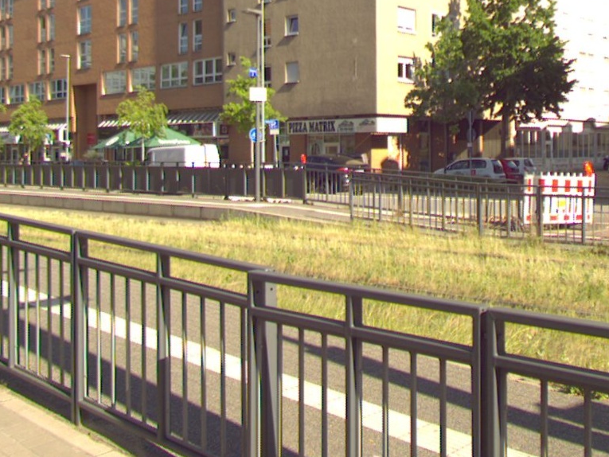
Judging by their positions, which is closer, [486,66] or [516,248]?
[516,248]

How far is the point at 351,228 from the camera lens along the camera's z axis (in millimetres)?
14347

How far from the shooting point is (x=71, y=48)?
6575 centimetres

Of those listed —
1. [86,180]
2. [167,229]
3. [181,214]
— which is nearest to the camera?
[167,229]

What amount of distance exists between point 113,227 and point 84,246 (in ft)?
12.2

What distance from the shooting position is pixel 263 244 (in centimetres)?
1347

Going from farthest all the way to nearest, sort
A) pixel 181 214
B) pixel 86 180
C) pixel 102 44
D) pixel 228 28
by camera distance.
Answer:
pixel 102 44, pixel 228 28, pixel 86 180, pixel 181 214

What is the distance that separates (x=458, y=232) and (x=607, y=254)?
346 cm

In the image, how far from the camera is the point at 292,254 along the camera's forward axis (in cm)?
1103

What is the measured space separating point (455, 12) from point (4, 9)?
152ft

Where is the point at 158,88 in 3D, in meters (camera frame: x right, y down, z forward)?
(-10.49, -9.85, 57.36)

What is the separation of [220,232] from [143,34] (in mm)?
46252

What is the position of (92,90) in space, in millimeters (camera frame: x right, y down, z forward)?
(-17508, -11124, 66058)

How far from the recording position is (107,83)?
63316mm

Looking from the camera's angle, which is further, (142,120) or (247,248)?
(142,120)

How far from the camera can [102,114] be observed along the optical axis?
62707mm

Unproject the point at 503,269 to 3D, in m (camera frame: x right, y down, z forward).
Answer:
(2.40, 0.48, 9.56)

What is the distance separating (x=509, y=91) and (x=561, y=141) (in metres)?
22.3

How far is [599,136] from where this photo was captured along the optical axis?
229 feet

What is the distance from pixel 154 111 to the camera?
190ft

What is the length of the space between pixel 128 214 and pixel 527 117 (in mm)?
32889

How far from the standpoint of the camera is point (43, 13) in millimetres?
68651

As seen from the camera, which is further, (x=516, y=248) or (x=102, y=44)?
(x=102, y=44)
